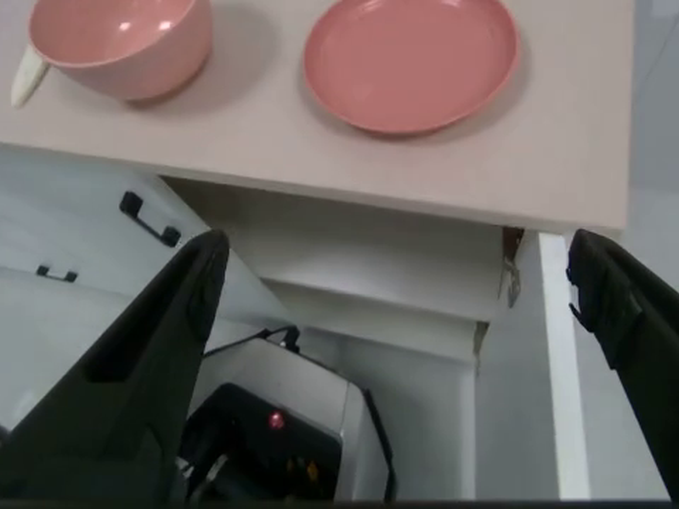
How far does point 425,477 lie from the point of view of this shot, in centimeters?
93.7 cm
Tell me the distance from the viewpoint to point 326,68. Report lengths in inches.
15.1 in
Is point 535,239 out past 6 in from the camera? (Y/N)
Y
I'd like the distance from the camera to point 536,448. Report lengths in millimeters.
318 mm
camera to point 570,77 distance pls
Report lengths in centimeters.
33.5 cm
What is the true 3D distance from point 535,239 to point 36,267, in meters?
1.304 m
